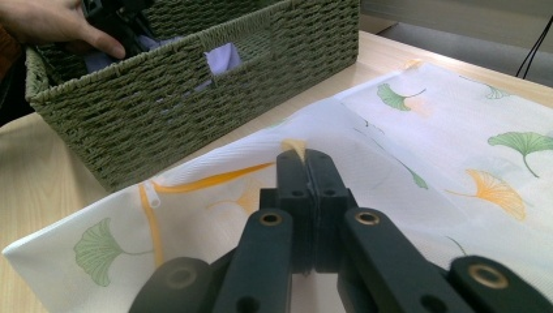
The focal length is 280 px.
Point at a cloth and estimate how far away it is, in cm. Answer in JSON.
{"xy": [436, 142], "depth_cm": 28.8}
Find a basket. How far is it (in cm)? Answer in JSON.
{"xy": [131, 115], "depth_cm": 27.1}
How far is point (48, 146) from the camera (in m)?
0.39
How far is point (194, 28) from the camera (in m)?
0.51
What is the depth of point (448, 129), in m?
0.30
